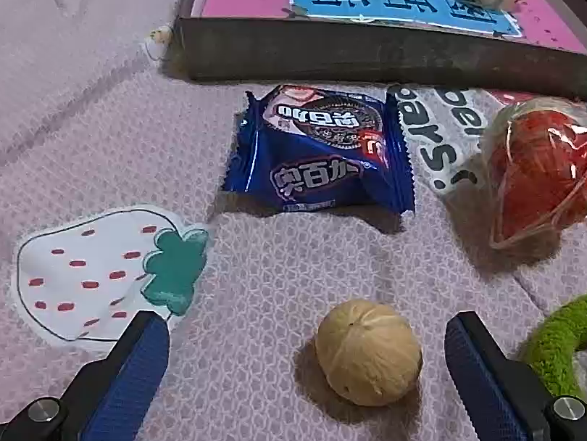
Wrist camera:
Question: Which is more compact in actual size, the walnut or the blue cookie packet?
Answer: the walnut

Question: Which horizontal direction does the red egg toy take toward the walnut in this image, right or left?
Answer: left

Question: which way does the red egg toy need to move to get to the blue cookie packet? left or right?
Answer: left

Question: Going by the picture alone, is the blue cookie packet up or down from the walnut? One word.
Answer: up

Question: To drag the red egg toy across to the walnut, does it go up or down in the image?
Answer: down

